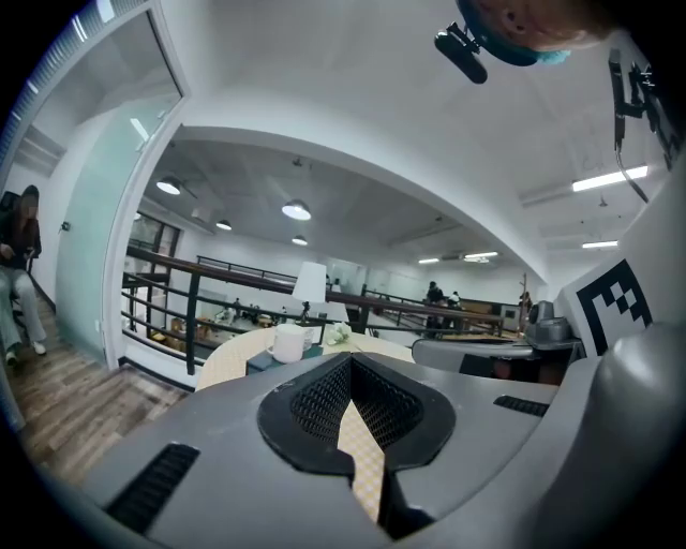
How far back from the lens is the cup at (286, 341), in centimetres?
39.1 cm
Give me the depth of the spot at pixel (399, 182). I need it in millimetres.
1404 mm
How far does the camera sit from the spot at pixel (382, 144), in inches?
50.1 in
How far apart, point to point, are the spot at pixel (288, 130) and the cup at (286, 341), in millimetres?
1541 mm
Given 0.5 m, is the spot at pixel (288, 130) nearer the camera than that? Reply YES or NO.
NO
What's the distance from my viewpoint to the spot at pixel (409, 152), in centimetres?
135.9 cm
